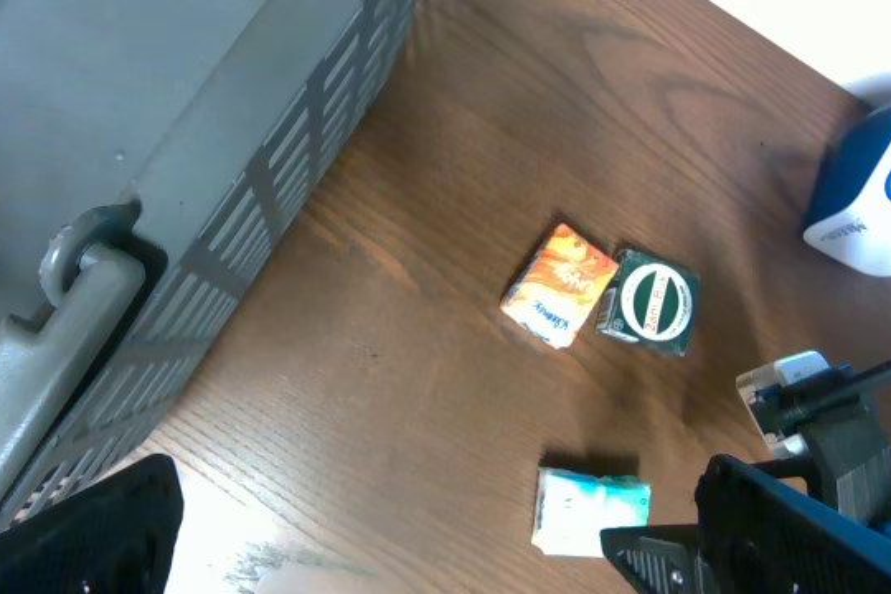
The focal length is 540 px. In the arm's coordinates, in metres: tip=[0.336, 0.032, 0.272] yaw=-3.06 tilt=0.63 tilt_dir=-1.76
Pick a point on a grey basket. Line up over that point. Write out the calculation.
Grey basket: at (212, 134)
Spot straight below the gripper: (354, 407)
Gap right in the image ≈ -0.059 m
Gap up in the image ≈ 0.098 m
Image right, in the arm's axes = (cos(yaw), sin(yaw)) = (cos(-3.06), sin(-3.06)) = (-0.997, -0.082)
Image up, in the arm's axes = (-sin(yaw), cos(yaw)) = (0.082, -0.997)
Move = gap right · image right + gap up · image up = -0.059 · (-0.997, -0.082) + 0.098 · (0.082, -0.997) = (0.067, -0.093) m
Target = tip + move = (0.336, 0.032) + (0.067, -0.093) = (0.403, -0.061) m
Distance to move = √(0.067² + (-0.093)²) = 0.115 m
Lined up to begin with (within 0.02 m)? 0.115 ≥ 0.02, so no
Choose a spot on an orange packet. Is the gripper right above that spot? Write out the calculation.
Orange packet: at (553, 296)
Spot straight below the gripper: (354, 407)
Gap right in the image ≈ 0.132 m
Gap up in the image ≈ 0.077 m
Image right, in the arm's axes = (cos(yaw), sin(yaw)) = (cos(-3.06), sin(-3.06)) = (-0.997, -0.082)
Image up, in the arm's axes = (-sin(yaw), cos(yaw)) = (0.082, -0.997)
Move = gap right · image right + gap up · image up = 0.132 · (-0.997, -0.082) + 0.077 · (0.082, -0.997) = (-0.125, -0.088) m
Target = tip + move = (0.336, 0.032) + (-0.125, -0.088) = (0.211, -0.056) m
Distance to move = √((-0.125)² + (-0.088)²) = 0.153 m
Lined up (within 0.02 m)? 0.153 ≥ 0.02, so no
